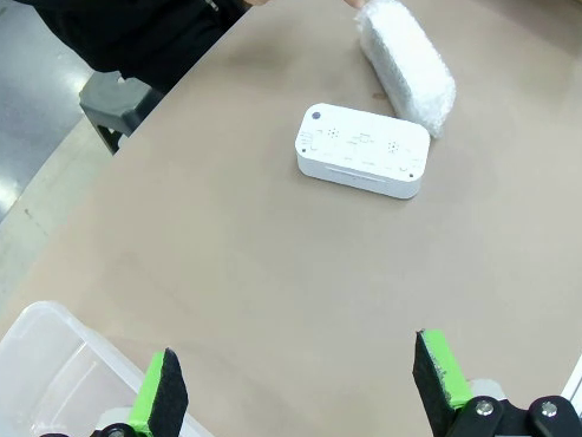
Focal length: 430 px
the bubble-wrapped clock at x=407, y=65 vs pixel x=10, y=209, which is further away pixel x=10, y=209
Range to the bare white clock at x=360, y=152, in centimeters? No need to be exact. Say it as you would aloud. forty-three centimetres
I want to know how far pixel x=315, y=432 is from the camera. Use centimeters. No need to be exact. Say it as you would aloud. thirty-eight centimetres
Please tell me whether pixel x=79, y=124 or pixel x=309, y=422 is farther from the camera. pixel x=79, y=124
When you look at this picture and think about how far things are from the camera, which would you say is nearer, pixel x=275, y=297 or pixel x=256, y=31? pixel x=275, y=297
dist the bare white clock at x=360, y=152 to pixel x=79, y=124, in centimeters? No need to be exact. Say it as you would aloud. one hundred fifty-eight centimetres
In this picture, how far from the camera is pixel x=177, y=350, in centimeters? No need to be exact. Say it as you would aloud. forty-three centimetres
